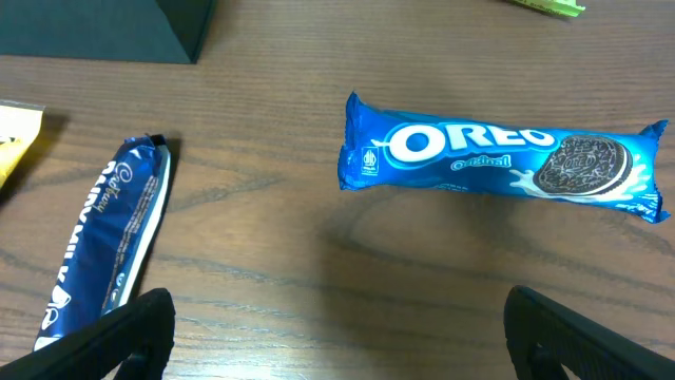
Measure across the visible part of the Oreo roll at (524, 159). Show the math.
Physical size ≈ 16.7 cm
Endpoints: (343, 143), (654, 171)
Size in pixels = √((654 − 343)² + (171 − 143)²) = 312 px
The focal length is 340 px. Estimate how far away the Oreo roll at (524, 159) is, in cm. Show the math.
Distance from the camera = focal length × physical size / size in pixels = 340 × 16.7 / 312 = 18.2 cm
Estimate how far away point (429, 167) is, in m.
0.189
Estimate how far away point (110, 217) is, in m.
0.196
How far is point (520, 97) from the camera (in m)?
0.245
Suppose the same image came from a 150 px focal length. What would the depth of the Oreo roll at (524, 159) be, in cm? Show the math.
Distance from the camera = focal length × physical size / size in pixels = 150 × 16.7 / 312 = 8.0 cm
